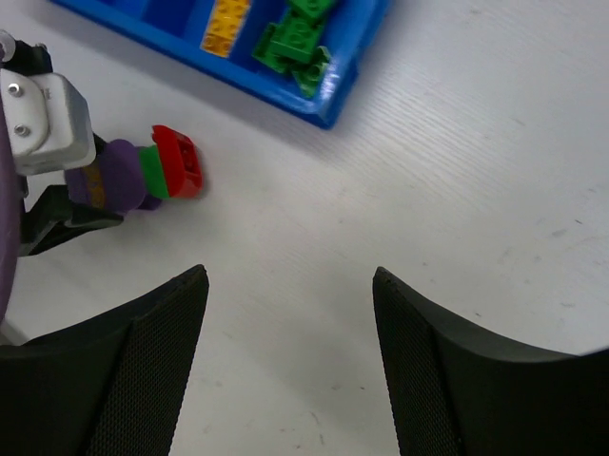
A ruler laid along the red lego would read about 60 mm.
A grasp on the red lego requires a jaw opening of about 31 mm.
The red lego sits 312 mm from the camera.
The distance between the lens and the green brick at (295,40) is 299 mm.
